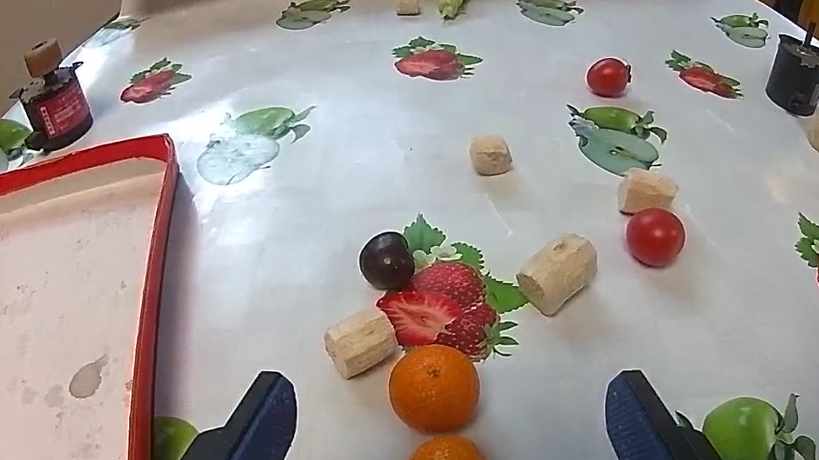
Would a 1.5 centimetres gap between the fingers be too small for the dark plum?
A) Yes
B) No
A
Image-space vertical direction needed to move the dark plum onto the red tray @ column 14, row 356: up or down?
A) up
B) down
B
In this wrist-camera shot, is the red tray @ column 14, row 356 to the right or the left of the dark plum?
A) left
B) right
A
